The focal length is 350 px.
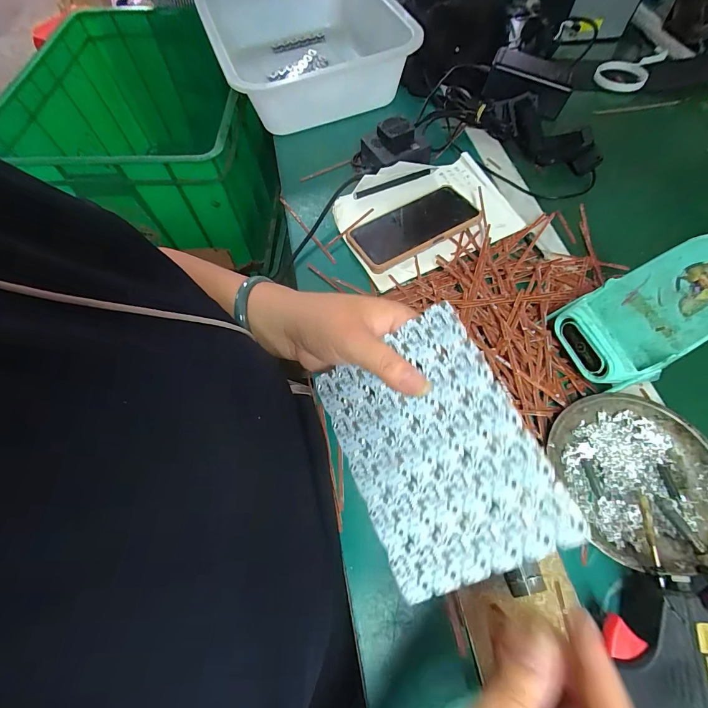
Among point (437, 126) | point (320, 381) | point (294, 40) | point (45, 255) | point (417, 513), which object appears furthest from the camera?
point (294, 40)

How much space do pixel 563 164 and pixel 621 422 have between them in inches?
15.36

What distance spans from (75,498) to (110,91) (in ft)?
4.120

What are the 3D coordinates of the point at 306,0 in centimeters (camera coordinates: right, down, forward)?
(-9.3, -68.7, 69.1)

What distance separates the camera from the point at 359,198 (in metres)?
0.491

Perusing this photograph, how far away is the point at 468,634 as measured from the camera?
27.1 cm

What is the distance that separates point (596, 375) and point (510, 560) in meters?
0.226

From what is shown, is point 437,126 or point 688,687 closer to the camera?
point 688,687

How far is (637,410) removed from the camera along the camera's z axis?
0.336 metres

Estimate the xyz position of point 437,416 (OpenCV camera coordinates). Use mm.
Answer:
(51, 38, 216)

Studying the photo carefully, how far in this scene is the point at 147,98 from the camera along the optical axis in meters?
1.107

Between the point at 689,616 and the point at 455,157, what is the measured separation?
0.555 metres

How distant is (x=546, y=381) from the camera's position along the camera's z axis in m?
0.360

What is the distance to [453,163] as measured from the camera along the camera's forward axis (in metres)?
0.515

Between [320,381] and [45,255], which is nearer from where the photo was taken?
[45,255]

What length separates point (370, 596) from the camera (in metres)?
0.294

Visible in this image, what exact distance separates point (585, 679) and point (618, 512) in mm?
187

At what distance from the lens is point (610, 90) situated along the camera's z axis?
0.614 metres

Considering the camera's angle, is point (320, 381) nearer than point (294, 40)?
Yes

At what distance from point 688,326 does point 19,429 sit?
53.5 centimetres

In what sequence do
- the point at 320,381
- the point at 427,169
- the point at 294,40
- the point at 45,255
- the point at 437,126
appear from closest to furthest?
the point at 45,255 < the point at 320,381 < the point at 427,169 < the point at 437,126 < the point at 294,40

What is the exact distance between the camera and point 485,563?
193 mm

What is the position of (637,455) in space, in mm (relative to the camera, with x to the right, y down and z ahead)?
(258, 92, 324)
